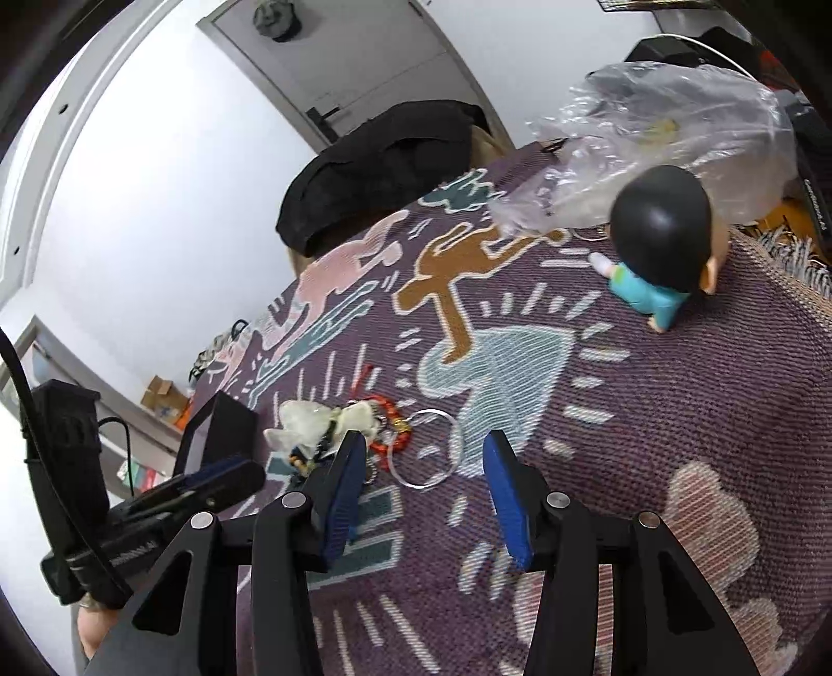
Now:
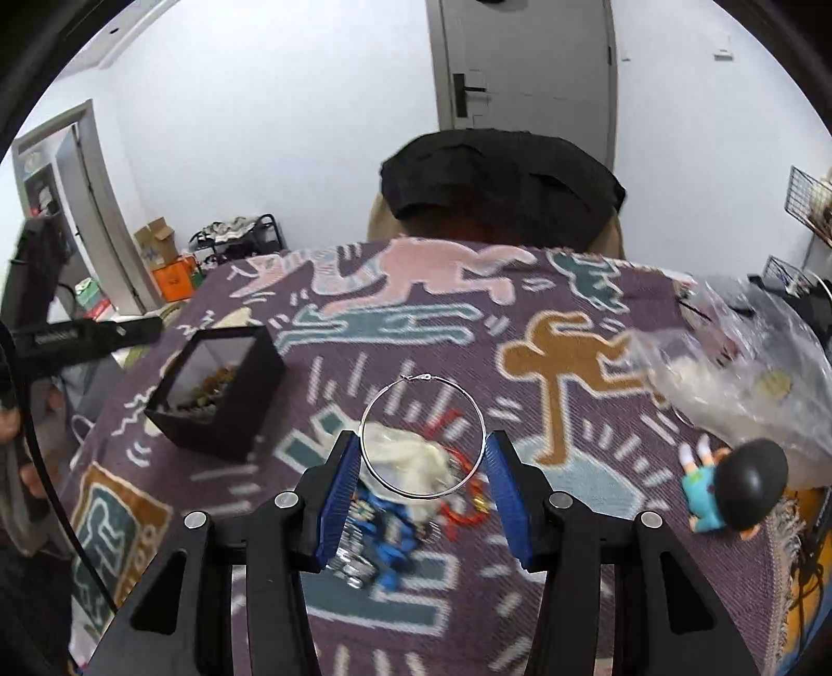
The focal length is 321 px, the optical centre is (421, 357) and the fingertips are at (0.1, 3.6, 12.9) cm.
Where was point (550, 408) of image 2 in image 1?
[446, 313]
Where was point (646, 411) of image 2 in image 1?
[546, 256]
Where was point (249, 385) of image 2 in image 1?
[226, 437]
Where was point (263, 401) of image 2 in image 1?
[245, 446]
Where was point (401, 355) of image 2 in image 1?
[326, 352]
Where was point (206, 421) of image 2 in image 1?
[204, 480]
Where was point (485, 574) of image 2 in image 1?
[425, 490]
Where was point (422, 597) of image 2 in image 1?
[379, 535]
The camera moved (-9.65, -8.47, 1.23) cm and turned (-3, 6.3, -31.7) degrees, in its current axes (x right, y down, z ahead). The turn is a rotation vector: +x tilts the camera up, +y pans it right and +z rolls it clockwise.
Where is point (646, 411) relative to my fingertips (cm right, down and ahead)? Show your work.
In image 1: (546, 256)
Lens distortion: too large to triangulate
Estimated depth ≈ 23.7 cm
Right of the camera ≈ 20.6 cm
Down from the camera ≈ 4.8 cm
Offset = (right, down, depth) - fingertips = (20.6, 4.8, 23.7) - (0.1, 3.6, 12.9) = (20.5, 1.2, 10.8) cm
Would closing now pinch that exact spot? no
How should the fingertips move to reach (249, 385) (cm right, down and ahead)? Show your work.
In image 1: (226, 437)
Lens distortion: too large to triangulate
Estimated depth ≈ 25.3 cm
Right of the camera ≈ -15.1 cm
Down from the camera ≈ 2.4 cm
Offset = (right, down, depth) - fingertips = (-15.1, 2.4, 25.3) - (0.1, 3.6, 12.9) = (-15.2, -1.2, 12.4) cm
Would closing now pinch that exact spot? no
